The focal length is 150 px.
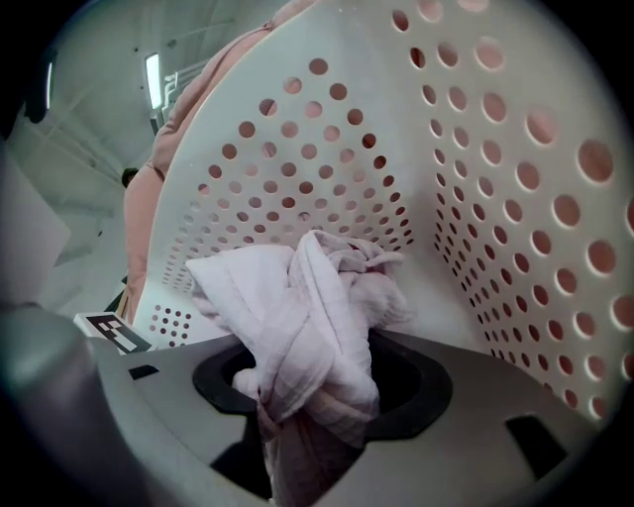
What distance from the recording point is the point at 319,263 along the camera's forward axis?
0.09m

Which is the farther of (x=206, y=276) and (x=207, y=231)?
(x=207, y=231)

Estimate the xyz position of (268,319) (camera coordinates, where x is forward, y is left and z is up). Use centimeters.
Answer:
(7.4, 2.6, -3.5)

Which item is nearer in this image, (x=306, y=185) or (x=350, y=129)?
(x=350, y=129)

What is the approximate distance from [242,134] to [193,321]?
23.2 centimetres

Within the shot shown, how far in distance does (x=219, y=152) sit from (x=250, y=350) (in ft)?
0.37

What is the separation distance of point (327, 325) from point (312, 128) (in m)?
0.10

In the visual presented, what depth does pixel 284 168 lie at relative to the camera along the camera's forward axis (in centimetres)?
7.8

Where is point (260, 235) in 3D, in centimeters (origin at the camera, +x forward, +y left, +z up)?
(11.1, 4.4, 1.5)

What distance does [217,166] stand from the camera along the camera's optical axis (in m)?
0.07

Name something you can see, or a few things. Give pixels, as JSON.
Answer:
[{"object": "cloth", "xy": [298, 308]}, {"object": "basket wall", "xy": [475, 150]}]

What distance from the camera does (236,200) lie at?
0.09 meters

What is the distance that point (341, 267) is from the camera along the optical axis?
99 mm

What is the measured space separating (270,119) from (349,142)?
43 mm

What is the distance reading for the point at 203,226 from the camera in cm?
9.9

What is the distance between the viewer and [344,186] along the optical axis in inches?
3.51

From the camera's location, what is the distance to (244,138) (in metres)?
0.06
